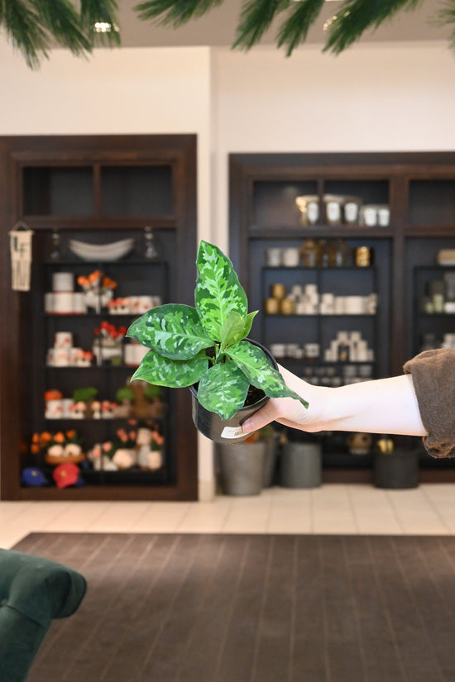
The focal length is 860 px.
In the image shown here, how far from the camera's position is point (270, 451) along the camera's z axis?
653 cm

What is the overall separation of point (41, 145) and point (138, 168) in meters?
0.79

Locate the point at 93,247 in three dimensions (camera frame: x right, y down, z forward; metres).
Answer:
(-0.97, -0.68, 6.26)

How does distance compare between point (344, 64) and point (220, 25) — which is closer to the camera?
point (220, 25)

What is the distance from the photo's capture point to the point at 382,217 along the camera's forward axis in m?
6.57

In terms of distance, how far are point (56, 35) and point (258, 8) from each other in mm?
402

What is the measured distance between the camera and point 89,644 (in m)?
3.49

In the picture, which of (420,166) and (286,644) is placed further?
(420,166)

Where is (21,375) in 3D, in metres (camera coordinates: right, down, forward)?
(-1.51, 0.25, 6.33)

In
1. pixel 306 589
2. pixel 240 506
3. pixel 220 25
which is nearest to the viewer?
pixel 220 25

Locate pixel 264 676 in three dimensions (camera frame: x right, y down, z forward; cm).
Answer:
(13, 123, 316)

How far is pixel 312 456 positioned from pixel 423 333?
1346 mm

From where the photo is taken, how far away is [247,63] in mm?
6668

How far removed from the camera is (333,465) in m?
6.87

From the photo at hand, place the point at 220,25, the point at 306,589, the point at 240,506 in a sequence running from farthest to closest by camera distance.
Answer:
the point at 240,506, the point at 306,589, the point at 220,25

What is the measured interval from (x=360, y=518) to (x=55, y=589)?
4.04 m

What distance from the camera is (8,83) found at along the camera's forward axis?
6.11 metres

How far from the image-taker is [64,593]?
178 cm

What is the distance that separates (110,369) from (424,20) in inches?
140

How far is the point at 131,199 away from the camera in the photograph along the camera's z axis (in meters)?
6.63

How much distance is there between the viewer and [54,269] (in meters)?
6.65

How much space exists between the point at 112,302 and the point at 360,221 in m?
1.98
